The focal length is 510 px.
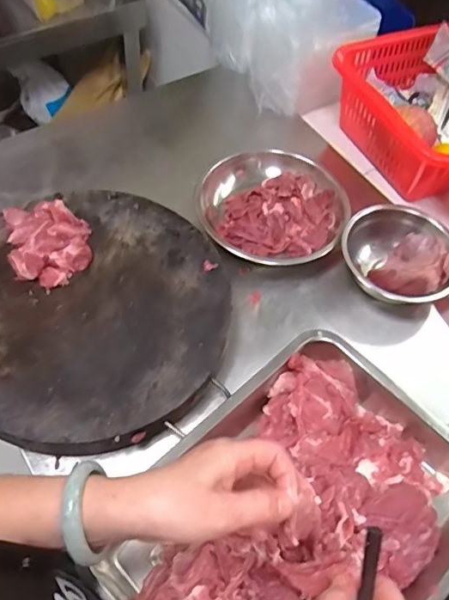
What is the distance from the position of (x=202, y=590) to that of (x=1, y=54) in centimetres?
92.6

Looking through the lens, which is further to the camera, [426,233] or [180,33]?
[180,33]

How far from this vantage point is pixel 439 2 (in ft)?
4.15

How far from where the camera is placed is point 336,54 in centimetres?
72.8

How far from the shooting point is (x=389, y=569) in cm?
45.0

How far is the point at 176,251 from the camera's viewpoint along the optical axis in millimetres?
621

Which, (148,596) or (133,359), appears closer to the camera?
(148,596)

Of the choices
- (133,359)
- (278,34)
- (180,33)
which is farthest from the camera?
(180,33)

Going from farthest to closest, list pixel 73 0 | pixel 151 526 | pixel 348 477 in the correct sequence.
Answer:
pixel 73 0
pixel 348 477
pixel 151 526

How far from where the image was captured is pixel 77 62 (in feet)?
3.65

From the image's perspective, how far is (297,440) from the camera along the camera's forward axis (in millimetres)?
516

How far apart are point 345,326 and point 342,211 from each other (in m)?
0.16

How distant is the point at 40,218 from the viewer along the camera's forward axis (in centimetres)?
60.3

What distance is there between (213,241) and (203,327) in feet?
0.42

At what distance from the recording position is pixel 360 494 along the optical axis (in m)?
0.49

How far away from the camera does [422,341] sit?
2.236ft

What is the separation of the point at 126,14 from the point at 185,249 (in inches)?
23.97

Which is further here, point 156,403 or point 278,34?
point 278,34

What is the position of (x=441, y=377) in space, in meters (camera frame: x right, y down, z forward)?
(0.289, 0.105, 0.670)

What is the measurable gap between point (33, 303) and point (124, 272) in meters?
0.11

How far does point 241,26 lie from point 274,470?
706 mm

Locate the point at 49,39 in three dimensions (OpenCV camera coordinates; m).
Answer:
(-0.320, -0.472, 0.955)

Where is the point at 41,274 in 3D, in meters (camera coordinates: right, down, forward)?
(-0.210, -0.028, 0.584)
